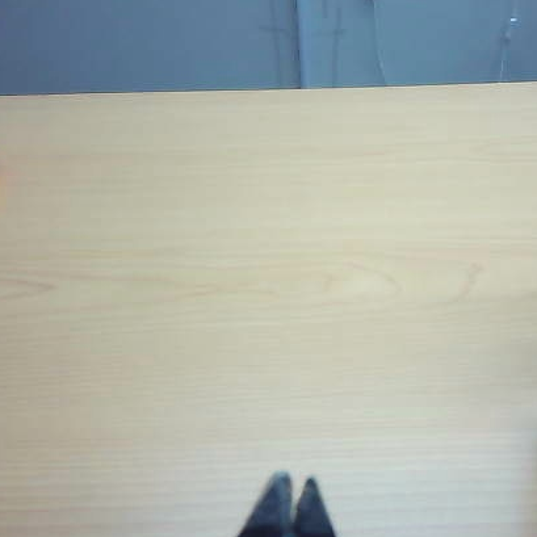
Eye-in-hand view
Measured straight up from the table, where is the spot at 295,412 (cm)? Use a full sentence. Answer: Measured up from the table, the spot at 295,412 is at 0.0 cm.
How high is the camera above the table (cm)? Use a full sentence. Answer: The camera is 21.4 cm above the table.
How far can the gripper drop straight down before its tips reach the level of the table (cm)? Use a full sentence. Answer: To bring its tips level with the table, the hand must descend 13.0 cm.
